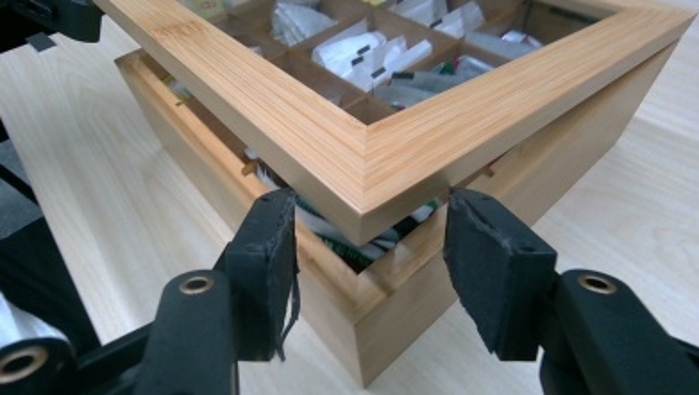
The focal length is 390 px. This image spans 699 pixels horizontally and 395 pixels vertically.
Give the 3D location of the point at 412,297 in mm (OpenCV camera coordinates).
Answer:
(23, 36, 142)

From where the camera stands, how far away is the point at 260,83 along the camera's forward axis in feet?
0.405

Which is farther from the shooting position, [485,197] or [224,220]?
[224,220]

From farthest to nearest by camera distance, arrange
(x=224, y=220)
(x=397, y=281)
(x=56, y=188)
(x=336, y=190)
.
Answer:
(x=56, y=188) > (x=224, y=220) > (x=397, y=281) > (x=336, y=190)

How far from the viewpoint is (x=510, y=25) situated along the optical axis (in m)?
0.239

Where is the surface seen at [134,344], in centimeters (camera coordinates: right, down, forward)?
(-3.4, 2.4, 6.1)

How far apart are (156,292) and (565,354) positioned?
0.677ft

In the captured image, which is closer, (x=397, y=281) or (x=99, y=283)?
(x=397, y=281)

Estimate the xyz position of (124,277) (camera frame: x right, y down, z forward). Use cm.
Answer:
(-13.0, 4.6, 22.0)

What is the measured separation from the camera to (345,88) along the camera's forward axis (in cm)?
19.8

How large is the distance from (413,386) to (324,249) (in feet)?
0.284

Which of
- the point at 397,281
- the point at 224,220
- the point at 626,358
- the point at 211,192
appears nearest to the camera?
the point at 626,358

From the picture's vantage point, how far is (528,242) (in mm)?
71

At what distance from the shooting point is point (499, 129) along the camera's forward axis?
0.346ft

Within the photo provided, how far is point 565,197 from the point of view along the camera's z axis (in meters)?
0.236

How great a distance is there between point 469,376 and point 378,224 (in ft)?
0.412

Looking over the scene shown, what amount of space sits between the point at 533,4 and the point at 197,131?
8.36 inches

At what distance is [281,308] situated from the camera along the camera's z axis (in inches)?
3.08

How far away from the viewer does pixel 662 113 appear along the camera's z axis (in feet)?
0.914

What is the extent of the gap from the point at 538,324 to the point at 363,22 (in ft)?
0.738

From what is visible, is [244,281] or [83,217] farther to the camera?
[83,217]

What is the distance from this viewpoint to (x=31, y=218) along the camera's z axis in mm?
1069

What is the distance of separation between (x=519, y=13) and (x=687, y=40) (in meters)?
0.208
